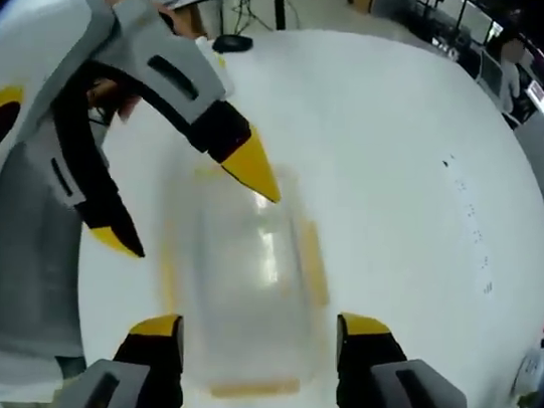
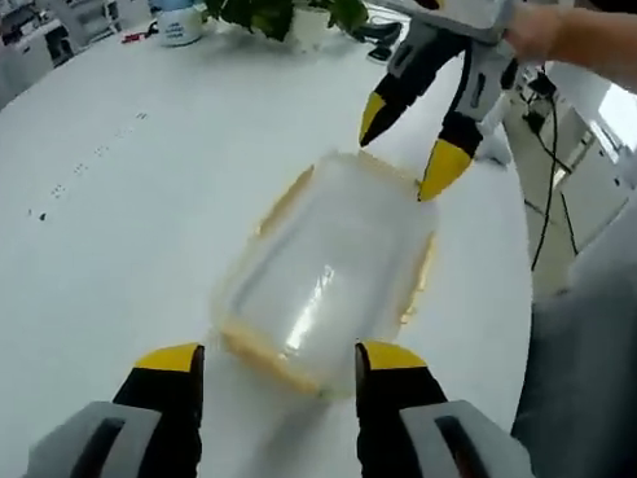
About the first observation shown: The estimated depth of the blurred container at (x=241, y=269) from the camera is 20.9cm.
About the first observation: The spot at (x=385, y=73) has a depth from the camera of 35.9cm.
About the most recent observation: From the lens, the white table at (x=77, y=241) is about 20.2cm away.
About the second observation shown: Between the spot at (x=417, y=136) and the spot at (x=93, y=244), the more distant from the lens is the spot at (x=417, y=136).
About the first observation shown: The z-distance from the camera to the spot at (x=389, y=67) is 37.4cm.
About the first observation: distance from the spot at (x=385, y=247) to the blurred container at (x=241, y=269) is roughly 16.0cm
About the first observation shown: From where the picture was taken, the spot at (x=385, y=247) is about 21.2cm away.
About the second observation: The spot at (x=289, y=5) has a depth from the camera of 38.2cm.
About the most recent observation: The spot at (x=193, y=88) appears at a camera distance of 36.7cm.
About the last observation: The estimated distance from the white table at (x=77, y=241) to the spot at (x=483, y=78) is 38.7cm.
